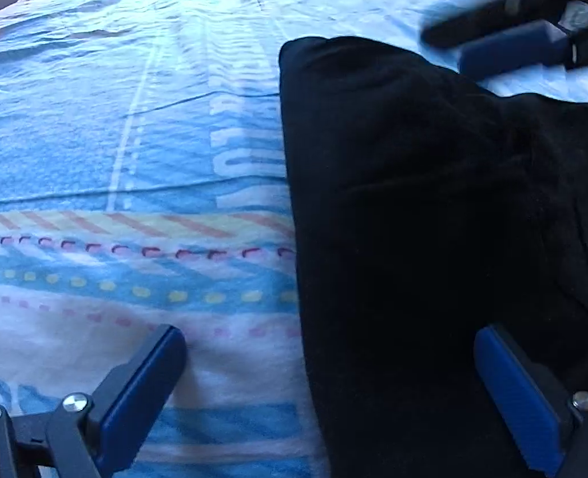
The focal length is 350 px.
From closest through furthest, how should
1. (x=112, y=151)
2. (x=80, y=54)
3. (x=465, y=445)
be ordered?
(x=465, y=445) → (x=112, y=151) → (x=80, y=54)

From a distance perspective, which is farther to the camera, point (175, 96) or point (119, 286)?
point (175, 96)

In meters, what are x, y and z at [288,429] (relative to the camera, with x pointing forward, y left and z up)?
(0.103, 0.003, -0.062)

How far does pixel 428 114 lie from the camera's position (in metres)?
0.133

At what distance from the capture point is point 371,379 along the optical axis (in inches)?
3.98

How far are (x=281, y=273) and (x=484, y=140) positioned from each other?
103 millimetres

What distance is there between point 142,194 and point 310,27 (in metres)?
0.265

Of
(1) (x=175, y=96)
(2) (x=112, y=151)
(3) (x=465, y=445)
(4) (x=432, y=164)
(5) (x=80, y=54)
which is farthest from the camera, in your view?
(5) (x=80, y=54)

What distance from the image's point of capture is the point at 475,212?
0.386 feet

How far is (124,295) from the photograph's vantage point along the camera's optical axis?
0.123m

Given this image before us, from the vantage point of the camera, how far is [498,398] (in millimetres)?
83

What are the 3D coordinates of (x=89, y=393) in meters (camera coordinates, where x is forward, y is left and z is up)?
(0.100, 0.073, -0.055)

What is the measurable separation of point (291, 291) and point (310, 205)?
0.033 meters

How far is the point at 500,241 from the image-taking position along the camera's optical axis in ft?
0.378

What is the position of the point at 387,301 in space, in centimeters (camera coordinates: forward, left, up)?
(10.9, -3.0, -2.0)

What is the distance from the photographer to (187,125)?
0.605 feet

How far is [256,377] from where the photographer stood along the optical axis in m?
0.111

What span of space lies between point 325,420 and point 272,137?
138 millimetres

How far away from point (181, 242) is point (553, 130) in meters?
0.199

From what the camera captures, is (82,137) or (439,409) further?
(82,137)

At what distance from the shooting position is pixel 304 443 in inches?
3.95

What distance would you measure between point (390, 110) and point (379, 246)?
6.0cm
